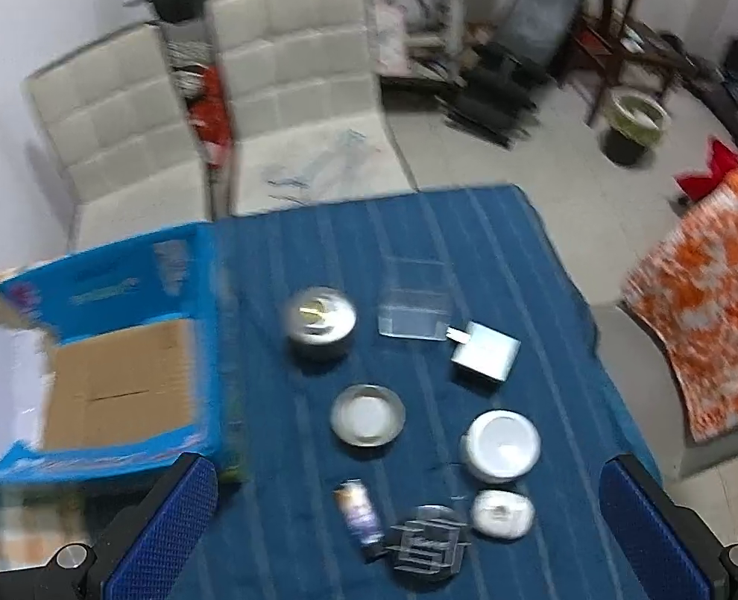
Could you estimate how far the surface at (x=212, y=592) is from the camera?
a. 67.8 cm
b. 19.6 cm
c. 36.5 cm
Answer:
c
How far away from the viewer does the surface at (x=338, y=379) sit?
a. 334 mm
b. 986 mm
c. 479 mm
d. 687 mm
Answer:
c
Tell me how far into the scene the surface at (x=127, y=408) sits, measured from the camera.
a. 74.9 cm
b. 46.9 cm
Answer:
b
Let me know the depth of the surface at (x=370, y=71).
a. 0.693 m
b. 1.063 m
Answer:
b
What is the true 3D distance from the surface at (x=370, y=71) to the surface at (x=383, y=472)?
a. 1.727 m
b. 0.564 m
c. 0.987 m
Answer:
c
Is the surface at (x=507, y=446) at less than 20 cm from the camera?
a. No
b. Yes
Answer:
a
